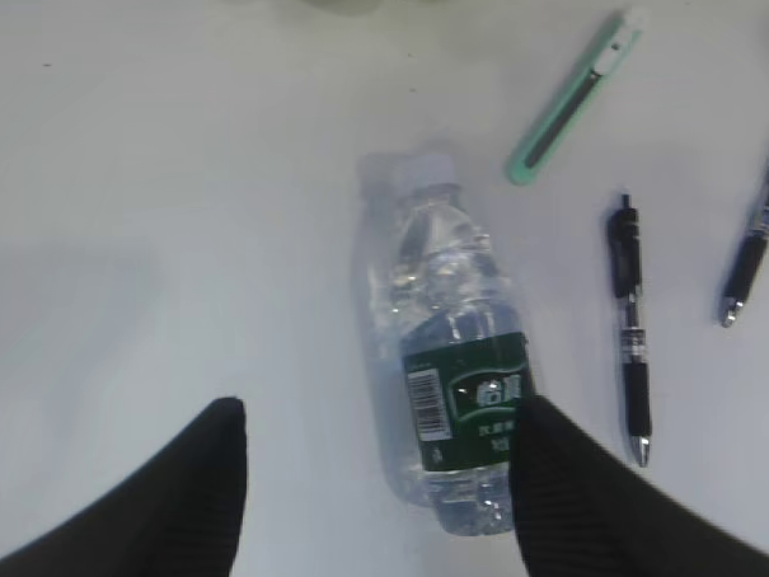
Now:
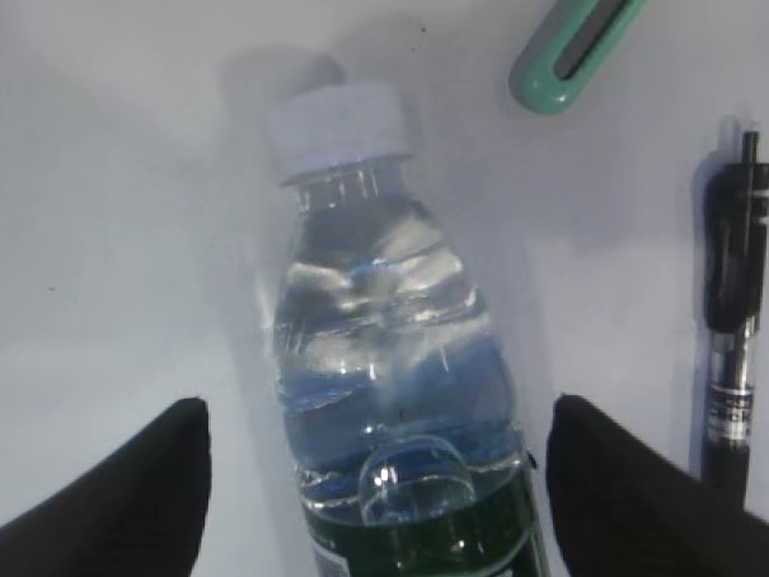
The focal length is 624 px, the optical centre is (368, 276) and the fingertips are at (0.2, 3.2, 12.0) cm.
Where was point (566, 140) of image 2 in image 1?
[532, 198]
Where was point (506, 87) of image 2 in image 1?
[501, 172]
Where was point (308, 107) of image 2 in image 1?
[409, 164]
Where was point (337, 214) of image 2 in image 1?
[423, 211]
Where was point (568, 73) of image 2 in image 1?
[531, 164]
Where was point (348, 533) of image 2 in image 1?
[437, 352]
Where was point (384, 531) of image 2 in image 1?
[455, 347]
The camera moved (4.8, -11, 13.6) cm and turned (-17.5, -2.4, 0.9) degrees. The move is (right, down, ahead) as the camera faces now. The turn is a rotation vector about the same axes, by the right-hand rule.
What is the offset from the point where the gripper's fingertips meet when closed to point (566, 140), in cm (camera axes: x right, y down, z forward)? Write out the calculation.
In image 1: (532, 198)
Lens distortion: small
Corrected for the turn = (532, 198) rotated by (17.5, 2.4, -0.9) degrees = (574, -16)
Disparity in y = -16 - 140 = -156 px
Pixels from centre = -16 - 276 = -292 px
Depth = (focal length * move down - pixels from centre * move ahead) / disparity = (624 * (-11) - (-292) * 13.6) / (-156) = (-6864 - (-3971.2)) / (-156) = -2892.8 / (-156) = 18.5 cm
Right of the camera = (x - centre x) * depth / focal length = (566 - 368) * 18.5 / 624 = 5.9 cm
Down from the camera = (y - centre y) * depth / focal length = (140 - 276) * 18.5 / 624 = -4.0 cm
Offset = (right, down, depth) - fingertips = (5.9, -4.0, 18.5) - (0.2, 3.2, 12.0) = (5.7, -7.2, 6.5) cm
Between the fingers? no
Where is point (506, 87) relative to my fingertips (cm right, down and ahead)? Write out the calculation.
In image 1: (501, 172)
Lens distortion: small
Corrected for the turn = (501, 172) rotated by (17.5, 2.4, -0.9) degrees = (541, -47)
Disparity in y = -47 - 87 = -134 px
Pixels from centre = -47 - 276 = -323 px
Depth = (focal length * move down - pixels from centre * move ahead) / disparity = (624 * (-11) - (-323) * 13.6) / (-134) = (-6864 - (-4392.8)) / (-134) = -2471.2 / (-134) = 18.4 cm
Right of the camera = (x - centre x) * depth / focal length = (506 - 368) * 18.4 / 624 = 4.1 cm
Down from the camera = (y - centre y) * depth / focal length = (87 - 276) * 18.4 / 624 = -5.6 cm
Offset = (right, down, depth) - fingertips = (4.1, -5.6, 18.4) - (0.2, 3.2, 12.0) = (3.9, -8.8, 6.4) cm
Between the fingers? no
